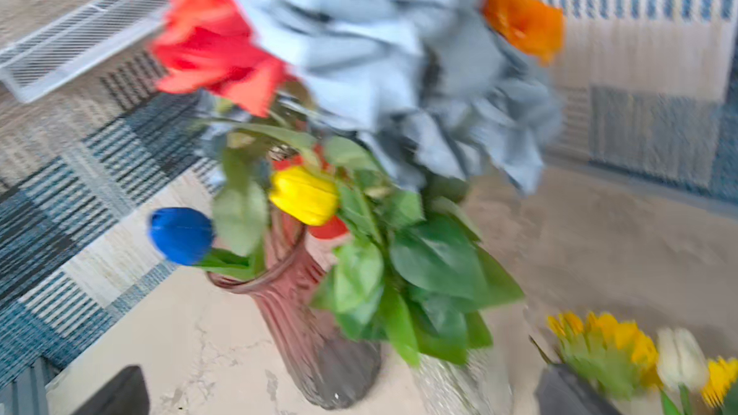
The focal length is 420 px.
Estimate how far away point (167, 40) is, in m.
0.157
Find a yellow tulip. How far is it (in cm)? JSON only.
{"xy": [304, 193], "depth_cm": 26.5}
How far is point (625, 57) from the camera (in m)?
0.479
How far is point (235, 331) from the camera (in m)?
0.589
